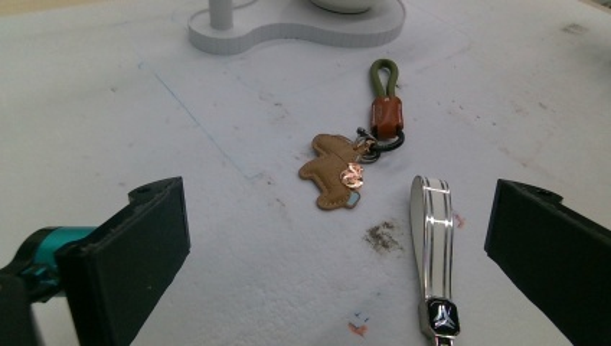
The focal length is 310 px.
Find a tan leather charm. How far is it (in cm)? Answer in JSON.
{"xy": [333, 170], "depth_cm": 20.1}
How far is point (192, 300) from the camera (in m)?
0.15
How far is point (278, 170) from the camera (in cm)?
20.3
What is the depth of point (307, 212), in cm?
18.6
